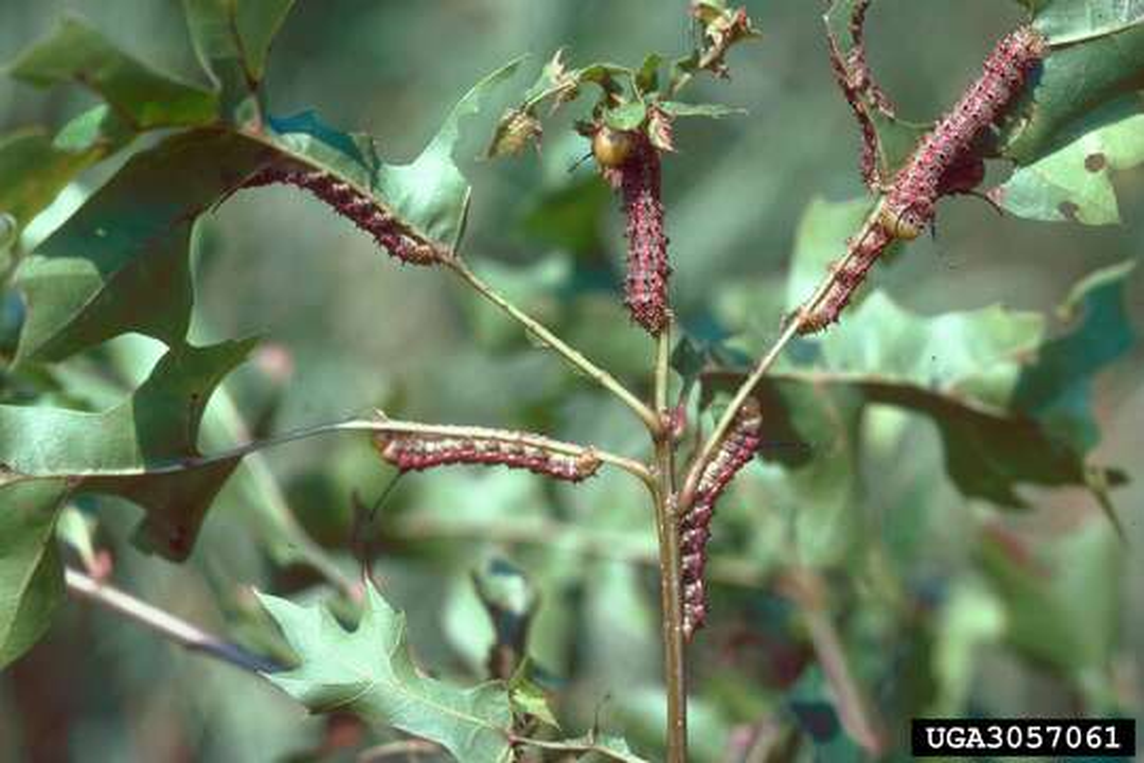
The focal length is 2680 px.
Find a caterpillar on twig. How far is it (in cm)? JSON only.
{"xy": [706, 507], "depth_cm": 42.6}
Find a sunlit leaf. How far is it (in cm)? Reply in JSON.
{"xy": [954, 376], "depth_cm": 55.7}
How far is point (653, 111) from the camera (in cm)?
42.7
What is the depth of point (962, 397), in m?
0.559
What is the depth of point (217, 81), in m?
0.416
